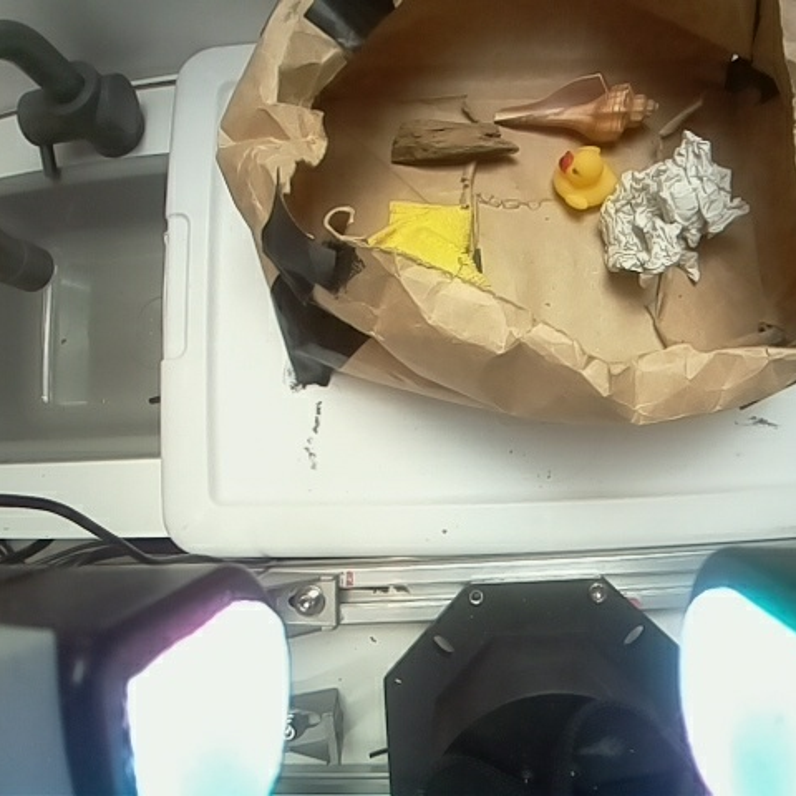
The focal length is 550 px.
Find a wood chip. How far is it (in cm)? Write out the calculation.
Position in the image: (448, 143)
Opposite edges: (392, 142), (513, 142)
Apparent size = 513 - 392 = 121 px
Physical size ≈ 6.6 cm
Distance from the camera = focal length * physical size / apparent size = 550 * 6.6 / 121 = 30.0 cm
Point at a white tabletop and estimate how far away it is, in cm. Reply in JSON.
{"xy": [513, 465], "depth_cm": 28.9}
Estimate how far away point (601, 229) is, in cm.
29.3
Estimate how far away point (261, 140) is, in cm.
20.3
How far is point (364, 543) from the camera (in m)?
0.287
